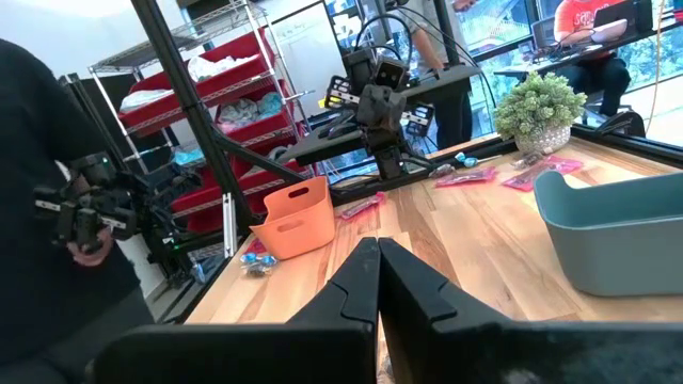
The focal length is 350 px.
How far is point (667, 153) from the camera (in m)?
0.47
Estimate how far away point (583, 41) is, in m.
2.25
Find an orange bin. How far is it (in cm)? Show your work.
Location: (295, 230)
Edges: (255, 233), (332, 207)
Size in the image = √((332 - 255)² + (233 - 207)²) = 81 px
Physical size ≈ 13.8 cm
Depth = focal length · physical size / size in the image = 350 · 13.8 / 81 = 59.6 cm
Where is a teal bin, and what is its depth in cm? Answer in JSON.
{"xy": [601, 249], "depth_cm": 27.0}
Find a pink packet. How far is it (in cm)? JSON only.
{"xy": [482, 175], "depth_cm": 64.3}
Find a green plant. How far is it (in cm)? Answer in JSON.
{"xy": [541, 106], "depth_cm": 59.1}
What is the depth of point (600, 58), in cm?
224.7
